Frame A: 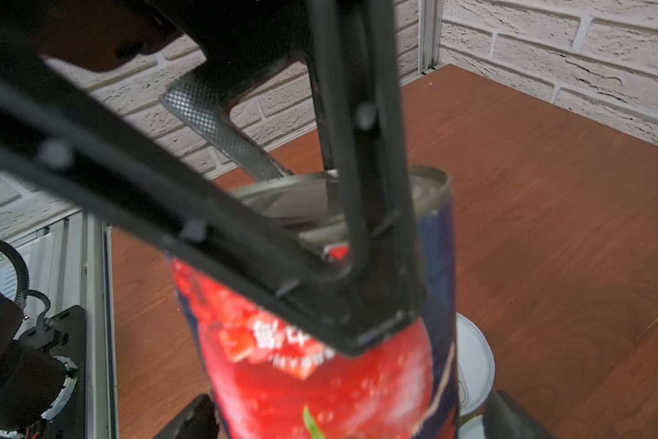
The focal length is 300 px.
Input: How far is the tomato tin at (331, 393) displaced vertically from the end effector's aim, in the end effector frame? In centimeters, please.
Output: up: 3.6
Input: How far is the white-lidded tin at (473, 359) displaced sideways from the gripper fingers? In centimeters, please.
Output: right: 9.2
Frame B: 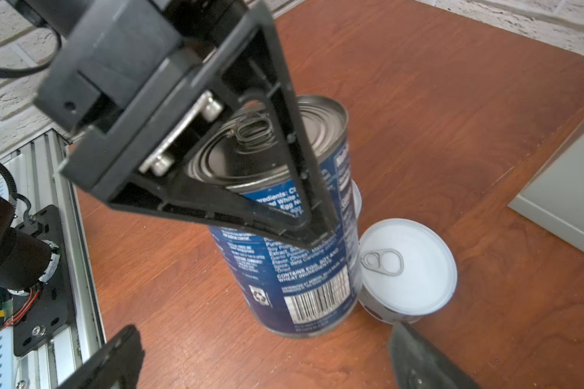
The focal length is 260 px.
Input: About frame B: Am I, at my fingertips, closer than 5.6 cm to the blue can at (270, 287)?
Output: yes
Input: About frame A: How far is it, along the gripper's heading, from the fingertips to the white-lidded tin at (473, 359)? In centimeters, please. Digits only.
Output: 9.6
